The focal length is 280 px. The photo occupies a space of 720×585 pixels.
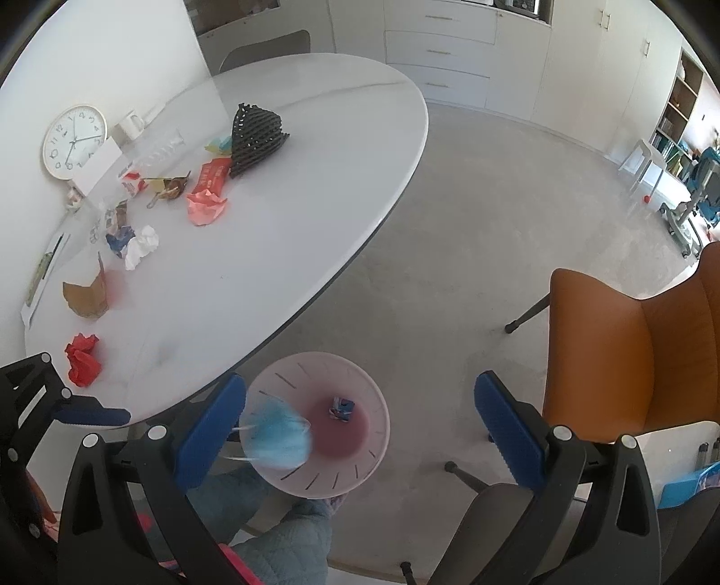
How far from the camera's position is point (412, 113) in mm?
390

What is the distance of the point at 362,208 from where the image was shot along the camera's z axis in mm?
295

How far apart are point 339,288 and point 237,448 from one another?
30.09 inches

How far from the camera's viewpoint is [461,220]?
3.942 ft

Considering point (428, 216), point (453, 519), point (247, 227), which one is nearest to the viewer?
point (247, 227)

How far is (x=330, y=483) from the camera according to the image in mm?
410

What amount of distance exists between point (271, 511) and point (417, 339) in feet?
2.87

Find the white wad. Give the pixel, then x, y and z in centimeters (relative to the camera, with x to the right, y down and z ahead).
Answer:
(141, 244), at (-30.8, -7.4, 28.8)

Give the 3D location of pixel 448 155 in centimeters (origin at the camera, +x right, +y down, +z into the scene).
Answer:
(51.6, -83.8, 142.1)

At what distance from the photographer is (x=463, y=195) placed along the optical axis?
127.3 centimetres

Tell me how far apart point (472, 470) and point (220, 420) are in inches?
39.14

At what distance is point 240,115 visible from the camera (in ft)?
1.03

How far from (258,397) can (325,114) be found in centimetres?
52.9

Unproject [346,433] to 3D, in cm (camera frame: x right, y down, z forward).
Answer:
(-3.4, 31.6, 58.6)

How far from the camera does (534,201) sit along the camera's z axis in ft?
4.06

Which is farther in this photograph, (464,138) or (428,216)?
(464,138)

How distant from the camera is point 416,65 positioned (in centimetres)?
147.3
